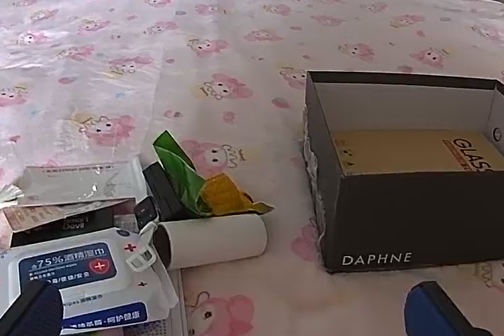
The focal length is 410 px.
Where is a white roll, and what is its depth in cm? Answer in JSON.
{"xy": [223, 238], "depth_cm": 36.9}
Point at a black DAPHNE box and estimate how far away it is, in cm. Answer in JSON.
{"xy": [476, 210], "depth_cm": 34.6}
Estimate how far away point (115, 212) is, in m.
0.41
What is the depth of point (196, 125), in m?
0.58
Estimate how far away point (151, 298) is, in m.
0.28
